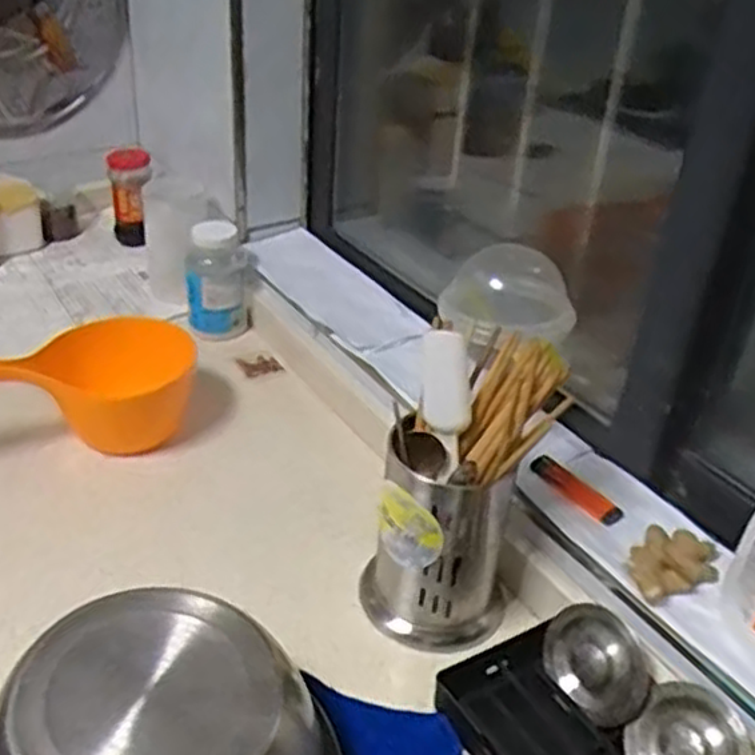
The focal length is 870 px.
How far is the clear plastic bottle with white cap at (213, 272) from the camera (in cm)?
109.0
